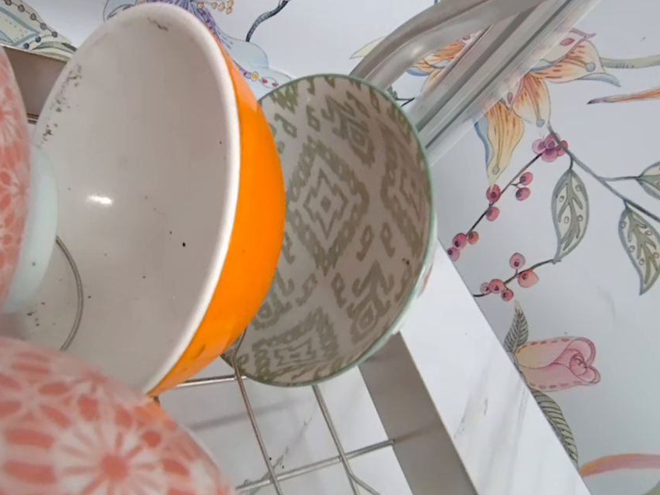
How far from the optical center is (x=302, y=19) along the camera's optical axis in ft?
1.377

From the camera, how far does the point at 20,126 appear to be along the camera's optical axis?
0.364 ft

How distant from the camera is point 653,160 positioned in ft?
1.516

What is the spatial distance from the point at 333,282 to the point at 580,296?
1.087ft

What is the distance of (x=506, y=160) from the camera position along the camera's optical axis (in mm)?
542

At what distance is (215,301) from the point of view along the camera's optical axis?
4.96 inches

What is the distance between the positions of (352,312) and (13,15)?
24.9 centimetres

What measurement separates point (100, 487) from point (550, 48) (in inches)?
21.49

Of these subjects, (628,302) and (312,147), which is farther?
(628,302)

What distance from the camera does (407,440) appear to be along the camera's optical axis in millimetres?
235

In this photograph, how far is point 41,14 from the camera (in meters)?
0.301

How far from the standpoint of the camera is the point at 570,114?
0.505 metres

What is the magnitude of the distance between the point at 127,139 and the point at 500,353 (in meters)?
0.358

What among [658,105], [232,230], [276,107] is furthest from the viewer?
[658,105]

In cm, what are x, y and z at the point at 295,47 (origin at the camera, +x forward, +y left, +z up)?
(43.6, 3.1, 14.8)

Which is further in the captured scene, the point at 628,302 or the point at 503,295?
the point at 503,295

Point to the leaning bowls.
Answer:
[158,189]

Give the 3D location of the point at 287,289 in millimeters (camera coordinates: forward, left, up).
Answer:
(254, 23, -20)
